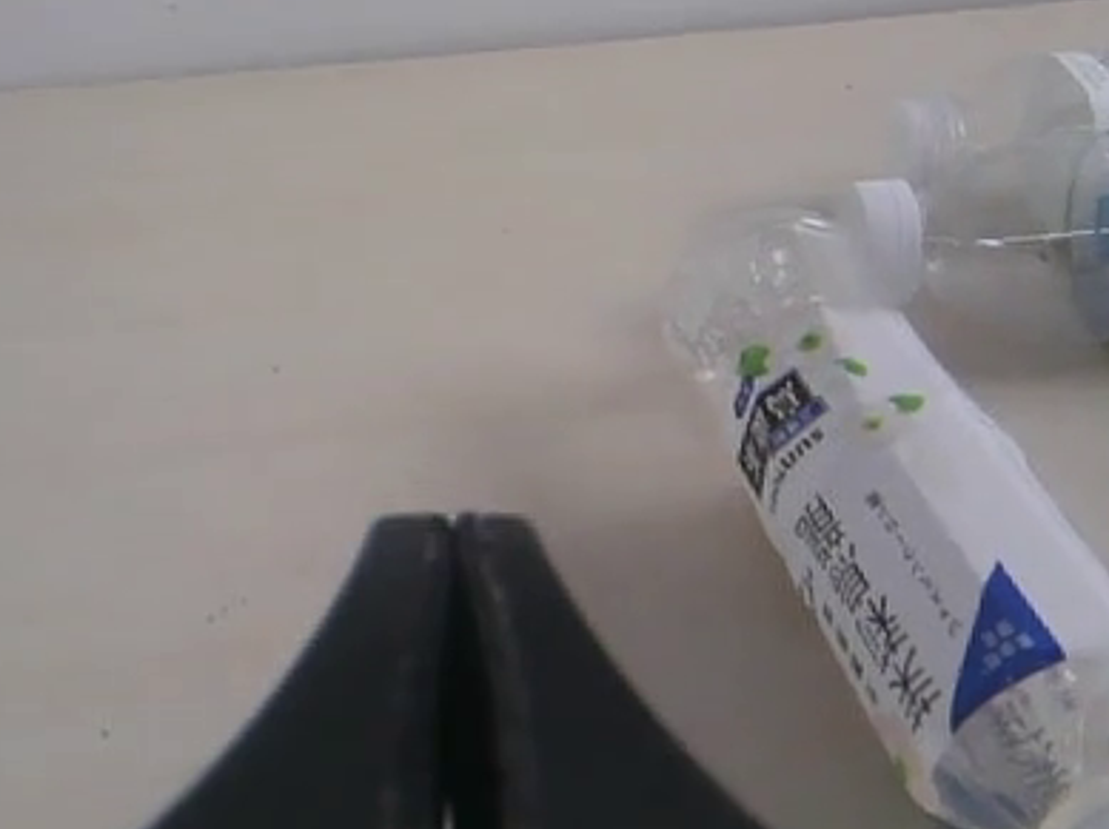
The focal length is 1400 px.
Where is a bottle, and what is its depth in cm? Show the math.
Location: (1016, 685)
Opposite edges: (849, 677), (1062, 514)
Span in the image = √((1062 - 849)² + (677 - 514)²) = 268 px
Real span ≈ 6.2 cm
Depth = focal length · real span / span in the image = 1400 · 6.2 / 268 = 32.4 cm
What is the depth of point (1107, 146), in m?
0.46
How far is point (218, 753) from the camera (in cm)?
34.0
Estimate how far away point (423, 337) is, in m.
0.48
